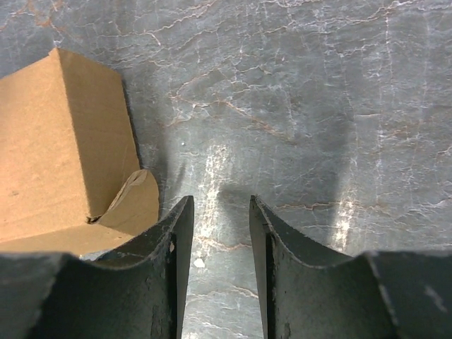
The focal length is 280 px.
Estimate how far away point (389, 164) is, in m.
0.144
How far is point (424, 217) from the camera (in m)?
0.140
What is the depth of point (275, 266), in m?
0.080
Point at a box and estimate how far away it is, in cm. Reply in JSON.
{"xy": [78, 195], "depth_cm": 14.0}
